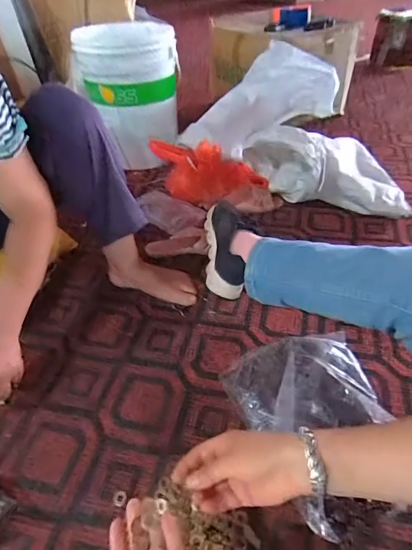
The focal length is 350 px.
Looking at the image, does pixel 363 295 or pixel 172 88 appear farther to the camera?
pixel 172 88

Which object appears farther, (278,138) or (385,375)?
(278,138)

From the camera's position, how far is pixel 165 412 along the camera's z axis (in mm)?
563

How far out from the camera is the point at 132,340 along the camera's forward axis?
0.664m

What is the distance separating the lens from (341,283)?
1.688 feet

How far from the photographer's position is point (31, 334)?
687 mm

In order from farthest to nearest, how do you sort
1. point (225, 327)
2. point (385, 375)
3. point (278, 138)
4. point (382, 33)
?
1. point (382, 33)
2. point (278, 138)
3. point (225, 327)
4. point (385, 375)

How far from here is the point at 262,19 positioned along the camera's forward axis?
136.0 cm

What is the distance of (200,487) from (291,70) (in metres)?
1.132

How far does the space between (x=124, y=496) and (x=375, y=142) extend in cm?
123.8

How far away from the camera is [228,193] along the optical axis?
3.224ft

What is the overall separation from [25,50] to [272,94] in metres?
0.906

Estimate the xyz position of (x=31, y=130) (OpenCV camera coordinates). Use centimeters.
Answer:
(-25.9, -21.5, 52.9)

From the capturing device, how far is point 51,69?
149.7cm

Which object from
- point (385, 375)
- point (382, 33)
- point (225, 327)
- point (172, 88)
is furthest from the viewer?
point (382, 33)

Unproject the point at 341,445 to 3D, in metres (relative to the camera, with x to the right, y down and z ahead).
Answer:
(0.132, 0.165, 0.344)

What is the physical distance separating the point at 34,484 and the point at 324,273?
0.512m

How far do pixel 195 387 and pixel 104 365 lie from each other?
0.551 feet

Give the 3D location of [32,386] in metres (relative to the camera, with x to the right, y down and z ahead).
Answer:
(-0.290, 0.186, 0.605)

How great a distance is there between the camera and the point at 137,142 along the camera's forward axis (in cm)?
117.7

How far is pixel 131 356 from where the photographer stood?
2.096ft

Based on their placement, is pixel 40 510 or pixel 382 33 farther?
pixel 382 33

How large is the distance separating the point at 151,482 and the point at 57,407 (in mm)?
197
